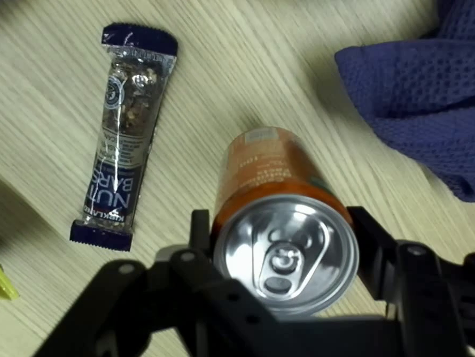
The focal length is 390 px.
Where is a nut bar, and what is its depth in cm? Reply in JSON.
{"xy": [125, 139], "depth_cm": 25.2}
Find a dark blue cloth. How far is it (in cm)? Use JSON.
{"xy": [443, 102], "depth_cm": 20.8}
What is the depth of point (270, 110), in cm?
26.7
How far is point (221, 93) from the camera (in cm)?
26.2
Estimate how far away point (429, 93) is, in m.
0.210
